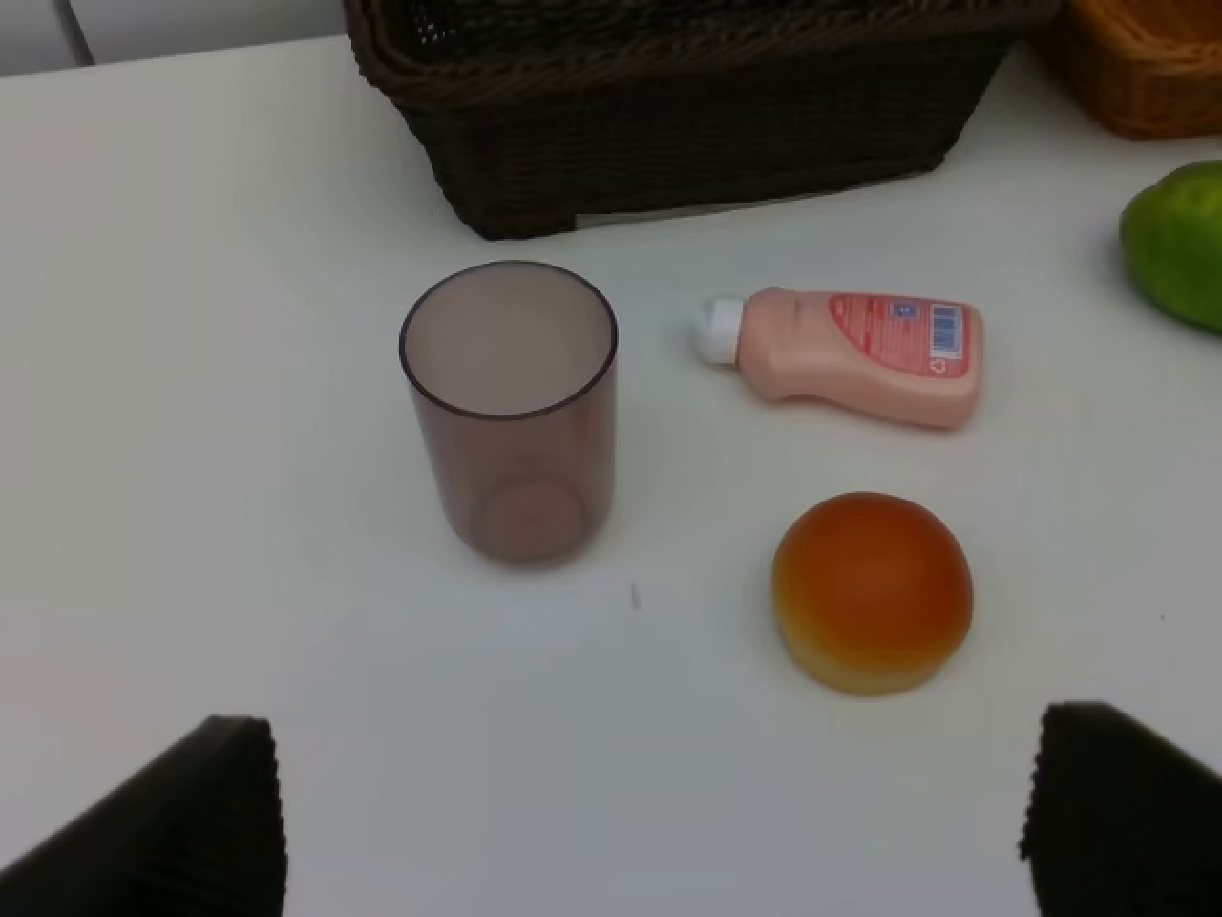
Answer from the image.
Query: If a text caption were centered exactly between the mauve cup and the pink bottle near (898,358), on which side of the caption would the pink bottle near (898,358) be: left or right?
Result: right
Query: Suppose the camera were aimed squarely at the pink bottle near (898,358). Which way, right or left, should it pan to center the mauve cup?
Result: left
